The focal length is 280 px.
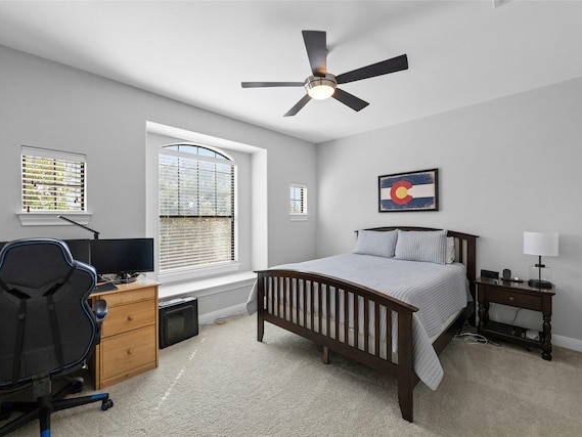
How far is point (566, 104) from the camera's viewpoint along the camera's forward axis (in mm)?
2890

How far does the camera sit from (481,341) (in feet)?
9.81

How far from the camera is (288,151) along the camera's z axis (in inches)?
183

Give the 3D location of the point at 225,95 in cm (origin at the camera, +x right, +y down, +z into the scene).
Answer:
(-74, -139, 309)

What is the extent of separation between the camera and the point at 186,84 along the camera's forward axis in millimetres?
2821

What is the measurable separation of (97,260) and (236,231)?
6.91ft

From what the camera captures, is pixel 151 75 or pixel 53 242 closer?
pixel 53 242

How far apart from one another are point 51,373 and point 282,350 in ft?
5.95

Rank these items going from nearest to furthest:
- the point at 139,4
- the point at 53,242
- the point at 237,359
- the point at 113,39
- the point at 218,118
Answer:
the point at 53,242 < the point at 139,4 < the point at 113,39 < the point at 237,359 < the point at 218,118

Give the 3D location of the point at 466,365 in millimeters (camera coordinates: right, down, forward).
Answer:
(1572, 1318, 2506)

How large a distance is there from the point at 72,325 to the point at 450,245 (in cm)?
377

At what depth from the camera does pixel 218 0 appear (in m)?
1.75

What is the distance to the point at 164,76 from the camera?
266 cm

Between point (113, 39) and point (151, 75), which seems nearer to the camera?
point (113, 39)

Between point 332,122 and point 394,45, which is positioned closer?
point 394,45

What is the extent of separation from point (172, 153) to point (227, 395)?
2.89 meters

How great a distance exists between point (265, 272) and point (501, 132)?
3167 millimetres

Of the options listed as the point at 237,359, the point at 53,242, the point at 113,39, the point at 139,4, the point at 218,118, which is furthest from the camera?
the point at 218,118

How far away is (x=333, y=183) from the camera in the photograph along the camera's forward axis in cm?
491

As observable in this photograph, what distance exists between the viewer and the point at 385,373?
197 cm

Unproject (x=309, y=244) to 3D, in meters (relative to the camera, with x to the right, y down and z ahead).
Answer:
(0.33, 0.46, 5.01)

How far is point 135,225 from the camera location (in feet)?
9.40

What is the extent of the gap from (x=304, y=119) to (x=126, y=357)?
11.1 feet
